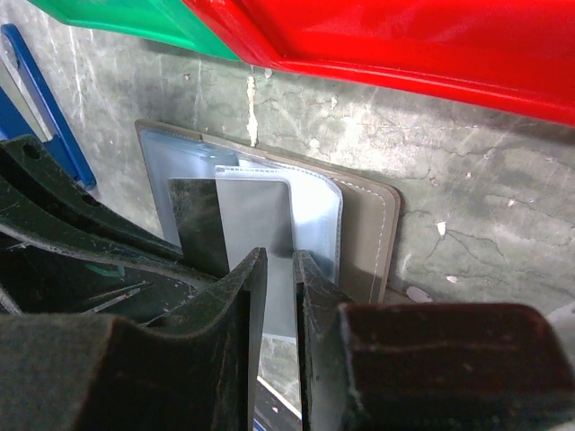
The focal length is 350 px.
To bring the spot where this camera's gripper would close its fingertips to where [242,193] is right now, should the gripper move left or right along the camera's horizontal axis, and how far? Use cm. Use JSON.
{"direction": "left", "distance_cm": 1.8}

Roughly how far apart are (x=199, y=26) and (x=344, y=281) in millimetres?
105

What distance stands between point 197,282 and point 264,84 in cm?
9.4

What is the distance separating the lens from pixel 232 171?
0.15m

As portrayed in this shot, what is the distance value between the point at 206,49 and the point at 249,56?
0.02 metres

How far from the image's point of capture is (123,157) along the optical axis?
0.821ft

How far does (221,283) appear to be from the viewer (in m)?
0.10

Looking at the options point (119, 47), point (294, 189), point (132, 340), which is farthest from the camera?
point (119, 47)

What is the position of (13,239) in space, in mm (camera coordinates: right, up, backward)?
(-112, -11, -140)

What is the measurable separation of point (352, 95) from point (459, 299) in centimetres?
7.3

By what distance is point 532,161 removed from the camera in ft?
0.28

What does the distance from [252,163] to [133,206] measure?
16.8cm

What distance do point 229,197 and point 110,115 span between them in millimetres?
147

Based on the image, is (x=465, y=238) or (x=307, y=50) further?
(x=465, y=238)

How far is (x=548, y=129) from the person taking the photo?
0.08m

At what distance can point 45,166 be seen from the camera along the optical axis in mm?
163

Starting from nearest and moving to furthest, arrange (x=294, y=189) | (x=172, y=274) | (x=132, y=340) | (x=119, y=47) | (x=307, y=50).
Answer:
1. (x=132, y=340)
2. (x=307, y=50)
3. (x=294, y=189)
4. (x=172, y=274)
5. (x=119, y=47)

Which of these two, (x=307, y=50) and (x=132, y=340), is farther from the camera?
(x=307, y=50)

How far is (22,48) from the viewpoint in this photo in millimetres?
296

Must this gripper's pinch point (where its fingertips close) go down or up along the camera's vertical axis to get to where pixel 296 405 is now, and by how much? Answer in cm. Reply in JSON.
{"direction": "down", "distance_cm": 10.4}

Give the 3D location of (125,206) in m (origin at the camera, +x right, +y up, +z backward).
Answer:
(-0.138, 0.006, -0.286)

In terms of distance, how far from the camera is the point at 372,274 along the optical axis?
0.435 feet

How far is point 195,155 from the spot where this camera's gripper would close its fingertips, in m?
0.06

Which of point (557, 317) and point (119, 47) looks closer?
point (557, 317)

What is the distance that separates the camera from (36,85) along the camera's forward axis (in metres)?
0.30

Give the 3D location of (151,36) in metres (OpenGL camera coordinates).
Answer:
(-0.046, 0.057, -0.113)

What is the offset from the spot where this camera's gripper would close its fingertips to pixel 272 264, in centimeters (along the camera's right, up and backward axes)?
(-0.6, -0.6, -0.8)
